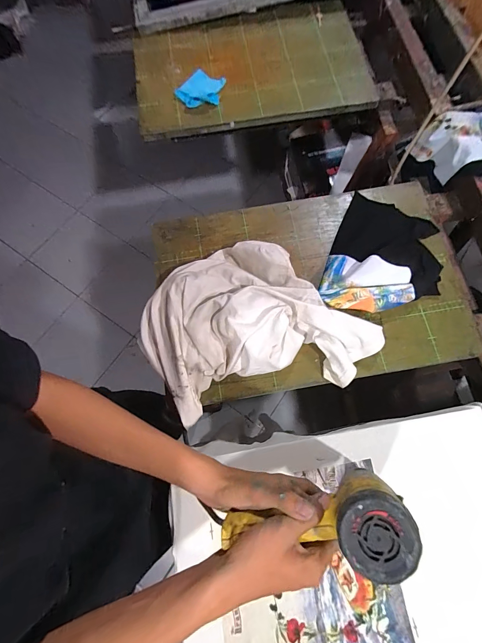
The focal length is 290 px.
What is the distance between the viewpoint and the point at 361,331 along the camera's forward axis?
50.3 centimetres

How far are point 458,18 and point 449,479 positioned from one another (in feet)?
3.643

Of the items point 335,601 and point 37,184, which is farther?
point 37,184

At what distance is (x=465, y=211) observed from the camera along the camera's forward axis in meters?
0.628

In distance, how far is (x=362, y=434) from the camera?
1.560 ft

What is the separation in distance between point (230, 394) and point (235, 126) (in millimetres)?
649

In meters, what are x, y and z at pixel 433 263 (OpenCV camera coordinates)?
(0.385, -0.113, 0.570)

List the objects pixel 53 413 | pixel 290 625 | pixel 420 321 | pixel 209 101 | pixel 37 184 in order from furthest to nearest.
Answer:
pixel 37 184 → pixel 209 101 → pixel 420 321 → pixel 290 625 → pixel 53 413

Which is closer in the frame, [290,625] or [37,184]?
[290,625]

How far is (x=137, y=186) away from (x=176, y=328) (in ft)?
5.519

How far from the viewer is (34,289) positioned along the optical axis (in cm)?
163.1

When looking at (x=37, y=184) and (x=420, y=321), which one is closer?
(x=420, y=321)

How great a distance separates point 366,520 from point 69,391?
1.154 ft

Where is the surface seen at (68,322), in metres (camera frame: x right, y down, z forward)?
(-0.884, 0.012, 1.560)

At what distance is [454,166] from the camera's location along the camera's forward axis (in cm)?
61.4

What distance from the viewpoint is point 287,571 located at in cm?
26.6

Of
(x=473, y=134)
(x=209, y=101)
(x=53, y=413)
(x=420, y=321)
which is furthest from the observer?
(x=209, y=101)

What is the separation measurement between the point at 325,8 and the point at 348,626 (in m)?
1.358

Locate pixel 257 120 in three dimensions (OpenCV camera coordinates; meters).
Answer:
(0.042, -0.487, 0.738)

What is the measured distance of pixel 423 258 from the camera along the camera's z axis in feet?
1.875

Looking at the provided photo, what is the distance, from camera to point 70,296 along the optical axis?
5.357ft

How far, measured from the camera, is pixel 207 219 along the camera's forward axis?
634mm

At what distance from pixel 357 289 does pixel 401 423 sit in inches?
9.60
